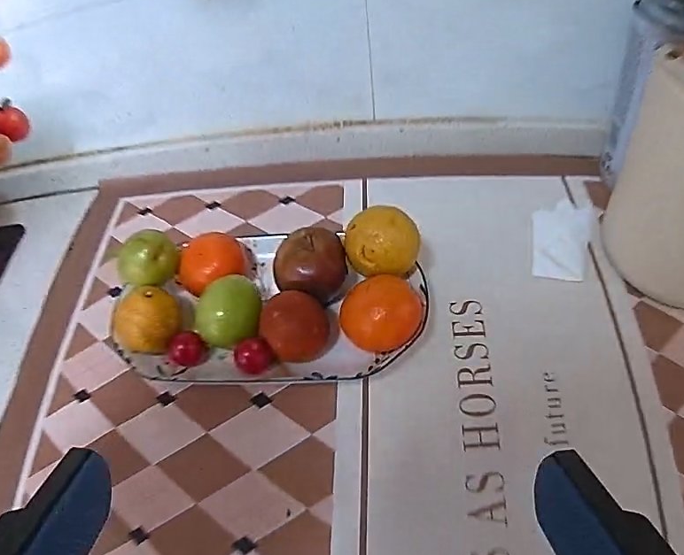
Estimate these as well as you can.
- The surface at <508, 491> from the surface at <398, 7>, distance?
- About 44.1 centimetres.
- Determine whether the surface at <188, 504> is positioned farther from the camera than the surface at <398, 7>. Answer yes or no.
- No.
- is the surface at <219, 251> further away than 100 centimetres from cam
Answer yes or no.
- No.
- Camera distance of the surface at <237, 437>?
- About 40.8 centimetres.
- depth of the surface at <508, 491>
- About 36.1 centimetres.
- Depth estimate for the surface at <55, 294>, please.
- About 52.8 centimetres.
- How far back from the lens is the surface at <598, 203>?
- About 55.0 centimetres.
